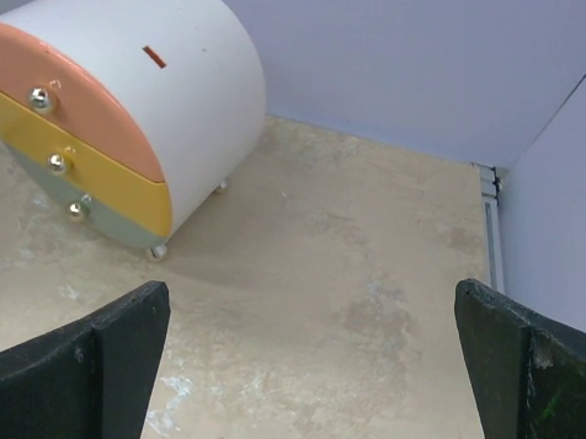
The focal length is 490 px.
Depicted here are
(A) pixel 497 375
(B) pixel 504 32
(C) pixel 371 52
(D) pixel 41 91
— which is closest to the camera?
(A) pixel 497 375

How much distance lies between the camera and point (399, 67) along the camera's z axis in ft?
2.17

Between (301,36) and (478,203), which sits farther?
(478,203)

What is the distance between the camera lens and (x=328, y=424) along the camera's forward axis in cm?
48.9

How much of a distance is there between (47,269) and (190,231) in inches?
6.38

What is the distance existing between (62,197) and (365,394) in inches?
15.65

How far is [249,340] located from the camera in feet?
1.74

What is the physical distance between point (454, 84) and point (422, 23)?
0.10 meters

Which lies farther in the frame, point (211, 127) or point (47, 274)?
point (47, 274)

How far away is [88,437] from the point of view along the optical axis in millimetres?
98

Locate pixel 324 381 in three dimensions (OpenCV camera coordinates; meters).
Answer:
(0.034, 0.176, 0.515)

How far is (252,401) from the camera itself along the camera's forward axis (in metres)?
0.49

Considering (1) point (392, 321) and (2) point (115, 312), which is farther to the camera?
(1) point (392, 321)

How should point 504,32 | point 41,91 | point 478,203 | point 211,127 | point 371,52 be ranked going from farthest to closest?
point 478,203, point 371,52, point 504,32, point 211,127, point 41,91

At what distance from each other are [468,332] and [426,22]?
0.56 meters

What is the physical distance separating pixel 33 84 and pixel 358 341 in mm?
408

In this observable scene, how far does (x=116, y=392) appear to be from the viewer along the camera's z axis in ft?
0.36

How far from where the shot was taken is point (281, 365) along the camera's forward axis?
20.40 inches

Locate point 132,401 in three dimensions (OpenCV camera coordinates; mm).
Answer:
(-40, 45, 120)

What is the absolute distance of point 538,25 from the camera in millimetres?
584

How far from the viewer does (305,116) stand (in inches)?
29.64

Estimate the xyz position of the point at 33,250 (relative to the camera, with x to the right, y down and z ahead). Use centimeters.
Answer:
(-29.2, 3.5, 55.4)

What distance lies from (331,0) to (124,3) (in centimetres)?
27.8
